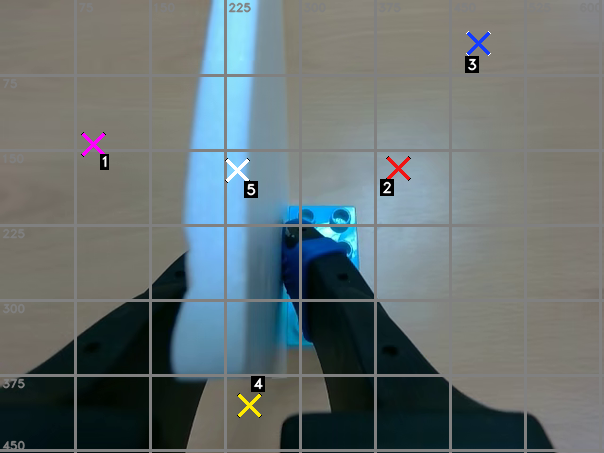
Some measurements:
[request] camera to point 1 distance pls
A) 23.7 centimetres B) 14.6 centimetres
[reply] A
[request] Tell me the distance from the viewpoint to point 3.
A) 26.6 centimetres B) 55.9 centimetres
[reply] A
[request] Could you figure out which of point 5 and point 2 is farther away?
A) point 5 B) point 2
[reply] B
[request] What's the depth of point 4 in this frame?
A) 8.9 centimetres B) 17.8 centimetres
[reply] B
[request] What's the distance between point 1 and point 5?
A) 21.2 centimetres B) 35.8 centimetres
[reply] A
